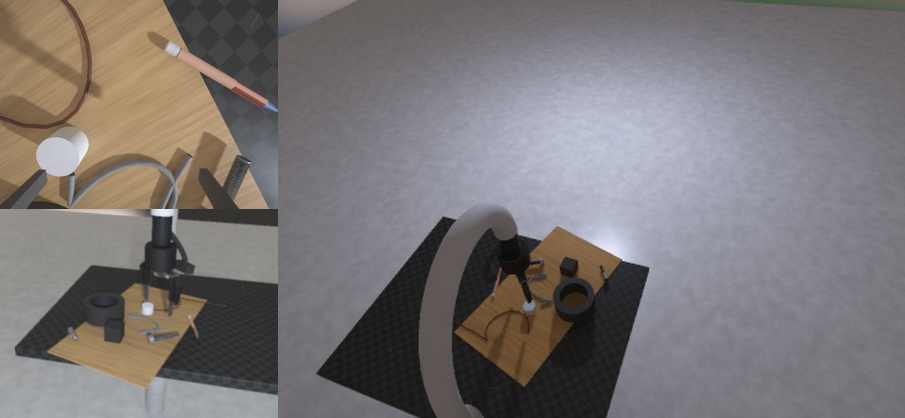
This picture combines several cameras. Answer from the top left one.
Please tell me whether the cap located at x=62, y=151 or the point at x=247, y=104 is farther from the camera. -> the point at x=247, y=104
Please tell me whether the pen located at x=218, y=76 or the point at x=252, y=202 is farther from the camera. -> the point at x=252, y=202
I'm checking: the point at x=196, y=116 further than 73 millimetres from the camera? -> yes
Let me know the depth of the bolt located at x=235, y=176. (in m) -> 0.13 metres
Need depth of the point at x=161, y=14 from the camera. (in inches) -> 5 inches
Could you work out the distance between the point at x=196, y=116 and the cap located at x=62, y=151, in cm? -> 11 centimetres
